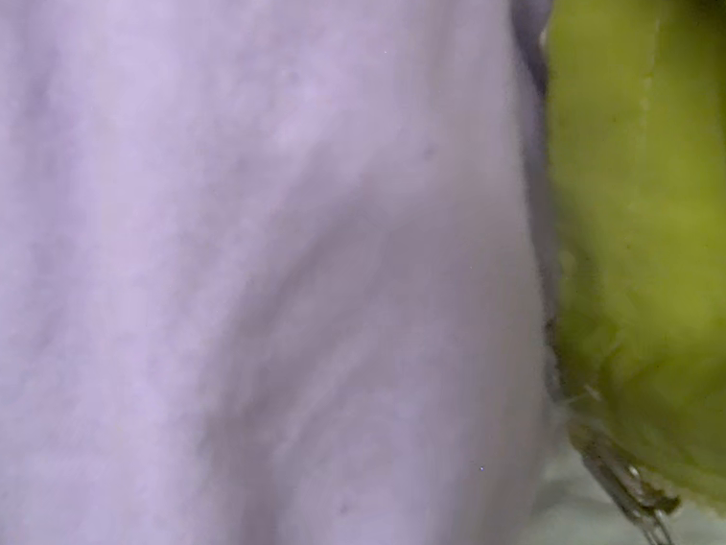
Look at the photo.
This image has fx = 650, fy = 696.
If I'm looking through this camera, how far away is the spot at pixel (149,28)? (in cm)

Somewhere near 5.9 centimetres.

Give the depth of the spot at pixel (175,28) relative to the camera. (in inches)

Roughly 2.3 inches.

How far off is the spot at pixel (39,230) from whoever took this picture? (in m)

Roughly 0.067 metres.

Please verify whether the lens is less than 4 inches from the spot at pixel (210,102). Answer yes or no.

Yes.

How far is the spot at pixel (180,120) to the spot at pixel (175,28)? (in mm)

Straight line: 8 millimetres.

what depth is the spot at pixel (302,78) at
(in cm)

It's 6.2 centimetres away.

